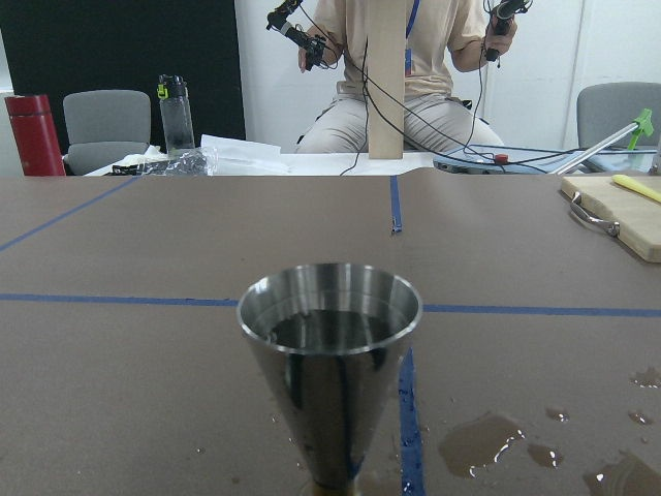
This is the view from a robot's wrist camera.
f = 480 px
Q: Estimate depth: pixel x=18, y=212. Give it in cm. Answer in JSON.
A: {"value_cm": 61.1}
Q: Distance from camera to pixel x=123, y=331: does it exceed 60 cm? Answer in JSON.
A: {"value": false}
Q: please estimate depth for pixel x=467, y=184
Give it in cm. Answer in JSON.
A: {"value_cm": 65.9}
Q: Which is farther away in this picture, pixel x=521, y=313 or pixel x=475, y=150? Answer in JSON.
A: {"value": "pixel x=475, y=150"}
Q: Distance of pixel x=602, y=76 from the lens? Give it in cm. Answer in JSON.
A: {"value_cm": 239.1}
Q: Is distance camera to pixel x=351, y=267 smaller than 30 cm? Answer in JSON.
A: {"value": true}
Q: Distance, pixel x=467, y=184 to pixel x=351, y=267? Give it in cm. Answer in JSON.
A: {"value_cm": 55.2}
